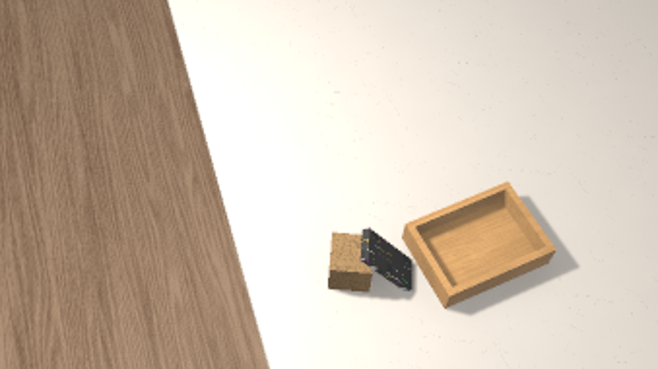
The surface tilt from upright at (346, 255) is 90°.
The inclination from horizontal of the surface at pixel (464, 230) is 1°.
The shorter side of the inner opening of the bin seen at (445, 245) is 3.6 inches.
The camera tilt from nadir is 32°.
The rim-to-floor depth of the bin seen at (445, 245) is 1.2 inches.
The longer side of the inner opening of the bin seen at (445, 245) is 5.3 inches.
